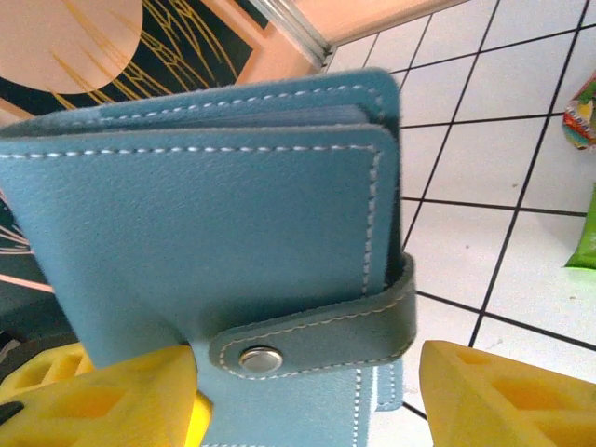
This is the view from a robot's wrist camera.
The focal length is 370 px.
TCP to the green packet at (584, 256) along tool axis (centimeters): 16
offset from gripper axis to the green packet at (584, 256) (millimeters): 207 to the right, 66 down
